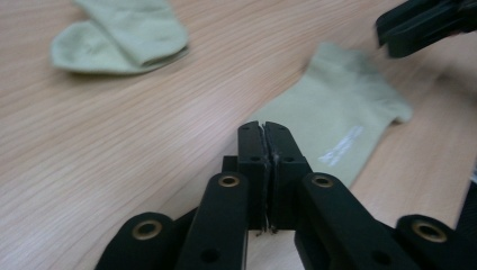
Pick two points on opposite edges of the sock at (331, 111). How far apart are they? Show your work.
Real span ≈ 7.9 cm
Opposite edges: (298, 81), (372, 148)
Span in pixels = √((372 − 298)² + (148 − 81)²) = 100 px
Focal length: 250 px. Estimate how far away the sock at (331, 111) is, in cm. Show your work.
Distance = focal length × real span / span in pixels = 250 × 7.9 / 100 = 19.8 cm
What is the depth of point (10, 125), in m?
0.140
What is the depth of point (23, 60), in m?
0.169
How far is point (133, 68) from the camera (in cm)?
17.7
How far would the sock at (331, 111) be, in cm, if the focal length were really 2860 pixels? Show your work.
Distance = focal length × real span / span in pixels = 2860 × 7.9 / 100 = 225.9 cm
